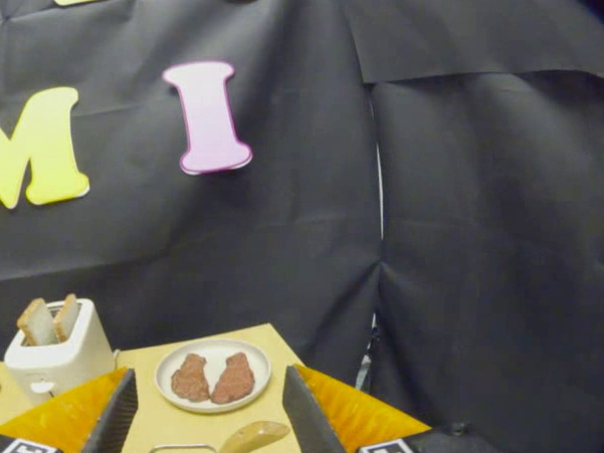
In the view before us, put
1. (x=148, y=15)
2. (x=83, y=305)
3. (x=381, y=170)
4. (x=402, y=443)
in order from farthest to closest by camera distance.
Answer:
(x=381, y=170), (x=148, y=15), (x=83, y=305), (x=402, y=443)

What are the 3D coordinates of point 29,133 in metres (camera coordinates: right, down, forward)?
(-0.588, -0.265, 0.510)

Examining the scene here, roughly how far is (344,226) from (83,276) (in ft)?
2.237

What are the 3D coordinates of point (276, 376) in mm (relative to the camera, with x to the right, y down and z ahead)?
(-29, 291, 505)

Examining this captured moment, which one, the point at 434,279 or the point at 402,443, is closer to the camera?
the point at 402,443

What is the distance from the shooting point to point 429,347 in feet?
2.715

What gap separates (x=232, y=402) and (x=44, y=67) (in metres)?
0.911

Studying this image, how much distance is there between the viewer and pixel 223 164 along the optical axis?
72.2cm

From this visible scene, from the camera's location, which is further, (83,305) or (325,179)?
(325,179)

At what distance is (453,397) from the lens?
740 mm

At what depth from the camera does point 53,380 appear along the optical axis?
0.941 ft

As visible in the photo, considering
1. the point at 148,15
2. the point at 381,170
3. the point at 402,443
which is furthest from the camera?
the point at 381,170

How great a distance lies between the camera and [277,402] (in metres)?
0.438

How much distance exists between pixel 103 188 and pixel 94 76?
32.1cm

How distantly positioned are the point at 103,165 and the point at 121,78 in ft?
0.823

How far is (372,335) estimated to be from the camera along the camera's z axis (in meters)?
1.028

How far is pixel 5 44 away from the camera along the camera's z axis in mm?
423

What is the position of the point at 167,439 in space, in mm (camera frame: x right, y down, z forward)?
(-166, 347, 337)

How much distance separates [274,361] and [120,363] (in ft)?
1.009

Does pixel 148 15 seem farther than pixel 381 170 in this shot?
No

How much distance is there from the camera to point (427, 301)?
0.834 metres

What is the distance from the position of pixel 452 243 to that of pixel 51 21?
1.209 meters

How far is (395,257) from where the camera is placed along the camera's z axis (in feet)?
3.012
